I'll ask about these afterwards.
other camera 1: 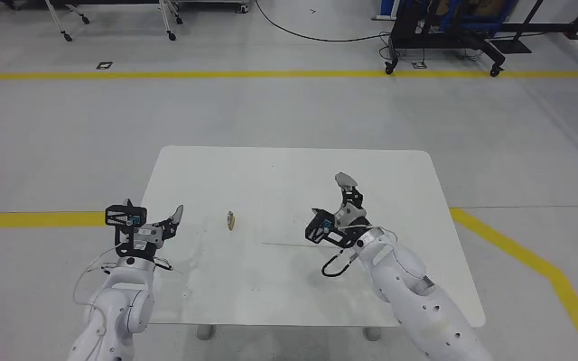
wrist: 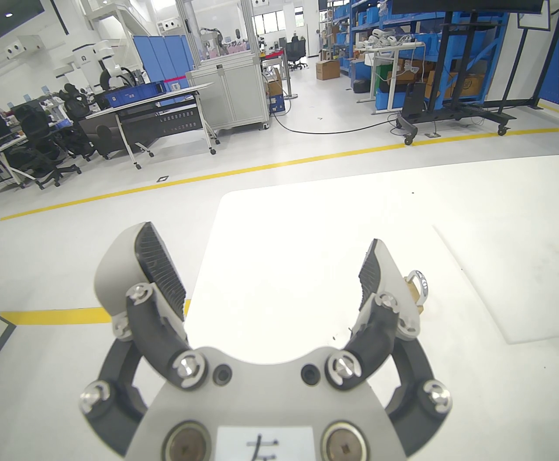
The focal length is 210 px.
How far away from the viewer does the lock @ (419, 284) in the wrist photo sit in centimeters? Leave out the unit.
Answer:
27.8
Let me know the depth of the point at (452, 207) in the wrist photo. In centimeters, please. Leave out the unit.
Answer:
36.6
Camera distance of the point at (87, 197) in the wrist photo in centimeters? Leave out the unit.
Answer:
250.9
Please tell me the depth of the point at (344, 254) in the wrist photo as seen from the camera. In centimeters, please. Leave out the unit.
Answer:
33.5
